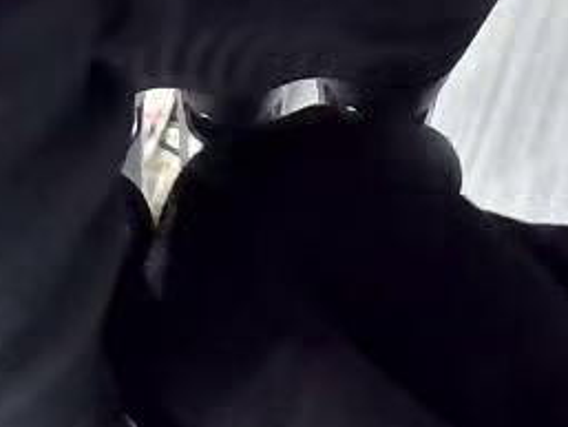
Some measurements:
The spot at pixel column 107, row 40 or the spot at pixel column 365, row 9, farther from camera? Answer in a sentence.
The spot at pixel column 365, row 9 lies farther out.
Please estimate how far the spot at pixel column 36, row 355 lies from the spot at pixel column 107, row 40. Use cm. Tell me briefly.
Just about 3.1 cm.
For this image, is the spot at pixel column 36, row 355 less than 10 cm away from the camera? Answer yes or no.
Yes
